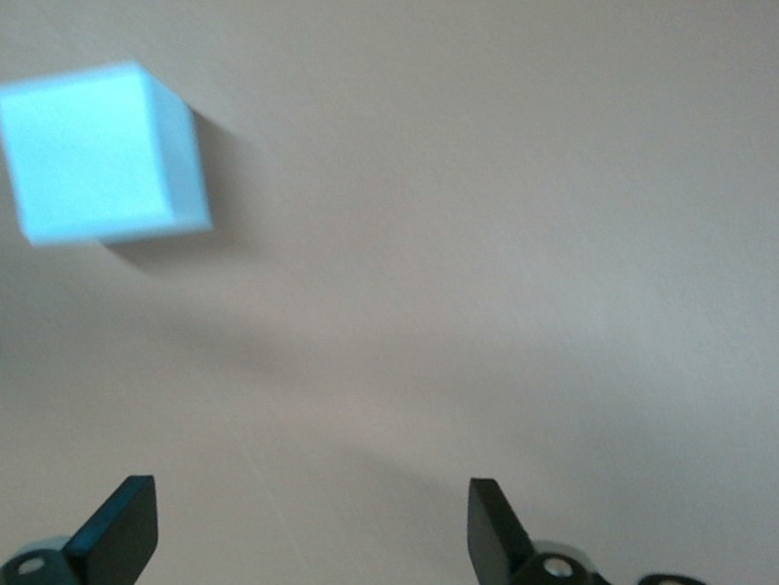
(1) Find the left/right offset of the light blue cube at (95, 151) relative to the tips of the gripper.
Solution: 8.8 cm to the left
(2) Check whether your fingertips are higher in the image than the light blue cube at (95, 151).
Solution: no
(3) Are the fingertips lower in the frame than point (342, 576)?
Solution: no
